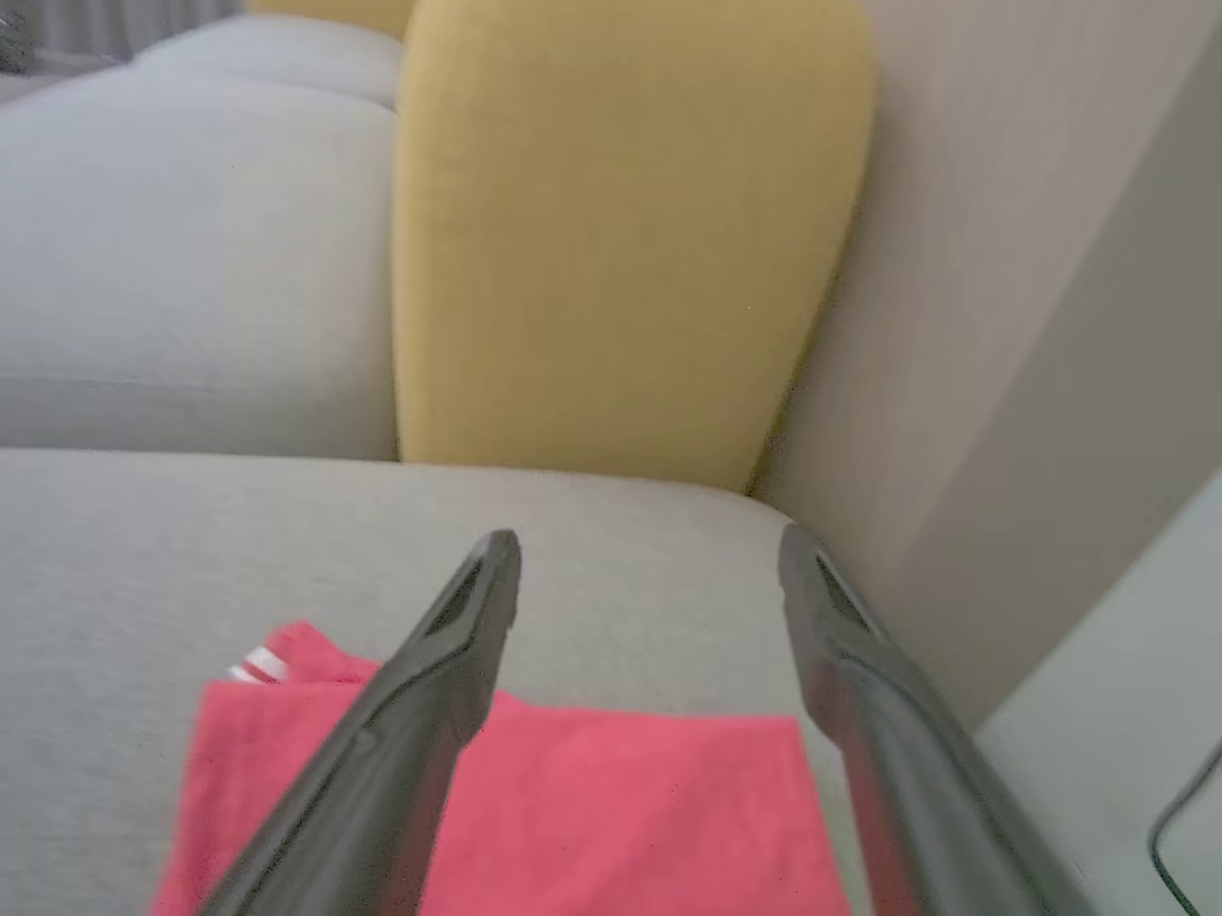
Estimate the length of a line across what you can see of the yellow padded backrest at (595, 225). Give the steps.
Physical size ≈ 30.0 cm
Endpoints: (395, 217), (844, 235)
Size in the image = √((844 - 395)² + (235 - 217)²) = 449 px
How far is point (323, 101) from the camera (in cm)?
115.9
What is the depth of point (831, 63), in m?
0.39
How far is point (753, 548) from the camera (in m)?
0.42
